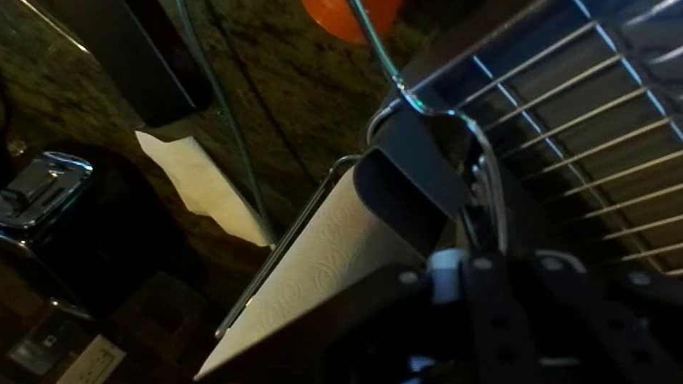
distance from camera to the toaster at (37, 194) = 0.83m
Euclidean distance the paper towel roll at (315, 272) to the spot at (658, 262) = 0.32m
the rack at (614, 101) camera range = 0.37m
closer: the paper towel roll at (315, 272) or the spot at (39, 326) = The paper towel roll at (315, 272)
the spot at (260, 64) depth = 0.58m
distance between the toaster at (37, 194) and the rack at (614, 101) = 0.80m
Euclidean the spot at (165, 360)–the spot at (39, 326) = 0.27m
the spot at (98, 98) z-depth = 0.78m
